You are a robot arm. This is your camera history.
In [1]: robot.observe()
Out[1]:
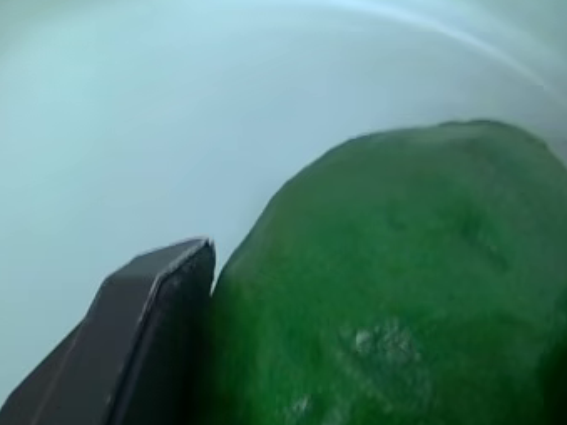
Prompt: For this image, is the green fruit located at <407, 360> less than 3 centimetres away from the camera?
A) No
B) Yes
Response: A) No

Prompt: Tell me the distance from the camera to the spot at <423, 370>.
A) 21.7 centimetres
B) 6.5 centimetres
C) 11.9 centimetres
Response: B) 6.5 centimetres

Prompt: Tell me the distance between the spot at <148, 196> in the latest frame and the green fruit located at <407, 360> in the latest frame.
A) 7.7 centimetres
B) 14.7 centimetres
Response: A) 7.7 centimetres

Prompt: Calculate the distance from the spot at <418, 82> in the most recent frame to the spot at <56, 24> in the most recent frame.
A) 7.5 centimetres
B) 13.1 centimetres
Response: A) 7.5 centimetres

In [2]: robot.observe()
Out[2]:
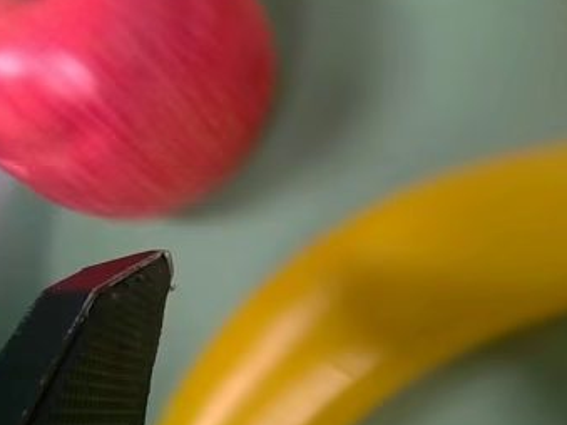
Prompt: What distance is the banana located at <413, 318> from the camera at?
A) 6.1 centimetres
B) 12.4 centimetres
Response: B) 12.4 centimetres

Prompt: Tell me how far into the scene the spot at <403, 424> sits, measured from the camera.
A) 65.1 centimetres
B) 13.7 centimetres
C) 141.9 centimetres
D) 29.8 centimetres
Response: B) 13.7 centimetres

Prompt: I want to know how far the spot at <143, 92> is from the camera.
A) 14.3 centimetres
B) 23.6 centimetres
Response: A) 14.3 centimetres

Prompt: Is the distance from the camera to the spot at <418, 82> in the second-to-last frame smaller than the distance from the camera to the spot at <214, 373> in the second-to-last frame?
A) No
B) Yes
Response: A) No

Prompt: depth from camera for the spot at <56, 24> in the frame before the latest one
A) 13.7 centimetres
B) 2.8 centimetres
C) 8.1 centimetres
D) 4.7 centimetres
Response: A) 13.7 centimetres

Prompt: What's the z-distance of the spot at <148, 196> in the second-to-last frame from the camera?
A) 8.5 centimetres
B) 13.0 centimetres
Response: B) 13.0 centimetres

